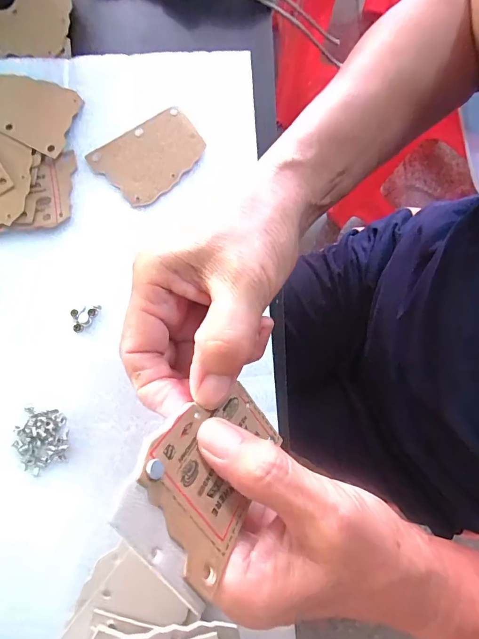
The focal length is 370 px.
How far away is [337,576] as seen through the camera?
144 millimetres

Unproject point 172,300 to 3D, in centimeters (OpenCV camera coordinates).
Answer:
(-3.1, -0.9, 17.3)

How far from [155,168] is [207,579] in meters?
0.249

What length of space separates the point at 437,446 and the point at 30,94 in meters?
0.425

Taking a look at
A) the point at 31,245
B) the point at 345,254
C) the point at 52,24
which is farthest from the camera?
the point at 345,254

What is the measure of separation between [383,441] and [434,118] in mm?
288

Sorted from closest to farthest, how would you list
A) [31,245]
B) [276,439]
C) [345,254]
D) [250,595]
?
[250,595] → [276,439] → [31,245] → [345,254]

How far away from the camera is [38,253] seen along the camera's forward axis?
26.1 cm

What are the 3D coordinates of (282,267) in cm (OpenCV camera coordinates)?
(1.9, -2.4, 17.0)

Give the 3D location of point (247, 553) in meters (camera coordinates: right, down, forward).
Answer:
(0.003, 0.094, 0.150)

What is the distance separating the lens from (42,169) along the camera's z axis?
26.9cm

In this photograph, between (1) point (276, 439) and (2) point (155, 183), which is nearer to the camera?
(1) point (276, 439)

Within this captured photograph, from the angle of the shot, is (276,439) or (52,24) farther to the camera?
(52,24)

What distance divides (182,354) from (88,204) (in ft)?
0.471

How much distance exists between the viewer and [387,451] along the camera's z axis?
37.2cm

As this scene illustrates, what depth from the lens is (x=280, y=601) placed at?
0.464 ft

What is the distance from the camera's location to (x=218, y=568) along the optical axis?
0.463ft

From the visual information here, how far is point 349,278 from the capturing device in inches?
16.22

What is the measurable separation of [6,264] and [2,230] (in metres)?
0.024

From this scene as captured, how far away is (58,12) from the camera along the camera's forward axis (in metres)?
0.303

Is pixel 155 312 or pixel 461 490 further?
pixel 461 490

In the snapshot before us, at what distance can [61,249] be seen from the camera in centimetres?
26.1

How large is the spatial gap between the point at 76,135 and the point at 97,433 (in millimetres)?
213
